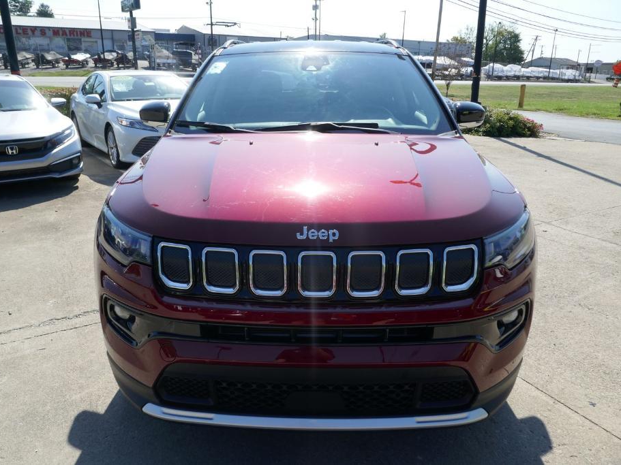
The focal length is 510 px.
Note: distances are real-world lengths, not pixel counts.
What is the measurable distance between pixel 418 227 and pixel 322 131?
3.87 feet

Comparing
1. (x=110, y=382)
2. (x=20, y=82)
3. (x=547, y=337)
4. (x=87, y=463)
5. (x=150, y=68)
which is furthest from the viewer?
(x=150, y=68)

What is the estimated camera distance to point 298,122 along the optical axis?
297 cm

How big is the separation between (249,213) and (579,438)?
192cm

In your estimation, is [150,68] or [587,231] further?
[150,68]

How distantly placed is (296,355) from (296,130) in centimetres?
145

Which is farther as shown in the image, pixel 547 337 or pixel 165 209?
pixel 547 337

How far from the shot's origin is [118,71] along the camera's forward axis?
938cm

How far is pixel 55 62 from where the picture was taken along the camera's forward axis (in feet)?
181

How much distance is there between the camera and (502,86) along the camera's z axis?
49.6 metres

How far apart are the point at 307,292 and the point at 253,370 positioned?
1.09 feet

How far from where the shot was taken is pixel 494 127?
43.7 feet

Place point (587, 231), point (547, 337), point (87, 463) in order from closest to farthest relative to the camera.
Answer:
point (87, 463), point (547, 337), point (587, 231)

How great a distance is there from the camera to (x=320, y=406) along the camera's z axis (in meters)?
1.84

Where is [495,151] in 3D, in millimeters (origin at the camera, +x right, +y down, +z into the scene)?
(3798, -1669, 10612)

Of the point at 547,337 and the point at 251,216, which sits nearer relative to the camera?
the point at 251,216

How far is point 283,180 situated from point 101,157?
8485 millimetres

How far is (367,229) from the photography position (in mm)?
1835

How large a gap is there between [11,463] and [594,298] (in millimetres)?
3931

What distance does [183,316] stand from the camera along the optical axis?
1829mm

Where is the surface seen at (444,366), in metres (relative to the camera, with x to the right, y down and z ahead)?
(0.48, 0.48, 1.82)

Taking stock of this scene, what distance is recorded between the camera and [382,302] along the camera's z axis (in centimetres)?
183

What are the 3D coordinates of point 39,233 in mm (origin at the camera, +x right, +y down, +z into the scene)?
(-2810, 7, 5199)
